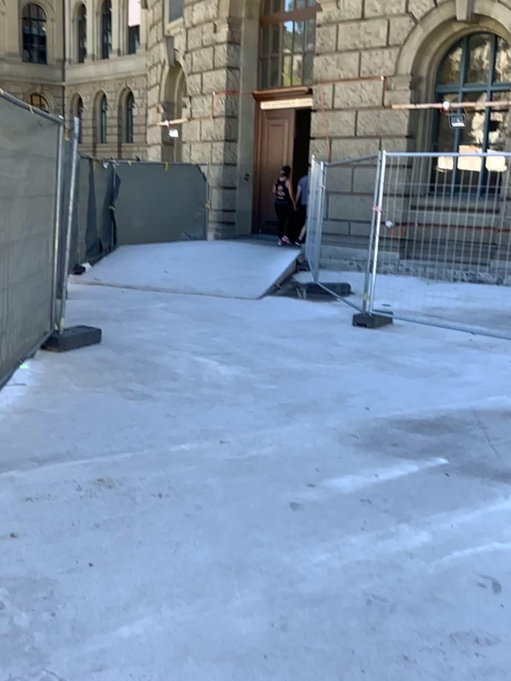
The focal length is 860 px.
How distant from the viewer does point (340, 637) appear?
282 centimetres

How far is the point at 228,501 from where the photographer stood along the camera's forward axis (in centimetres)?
404

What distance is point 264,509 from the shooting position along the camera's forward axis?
3964 millimetres

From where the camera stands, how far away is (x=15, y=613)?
2838 mm

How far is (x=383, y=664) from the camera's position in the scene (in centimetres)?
266

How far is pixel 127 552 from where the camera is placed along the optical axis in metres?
3.38

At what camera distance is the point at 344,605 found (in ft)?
10.0

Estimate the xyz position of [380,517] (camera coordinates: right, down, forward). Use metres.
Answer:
(0.58, 0.82, 3.95)

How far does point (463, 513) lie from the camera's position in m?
4.06

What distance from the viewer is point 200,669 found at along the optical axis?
258 cm
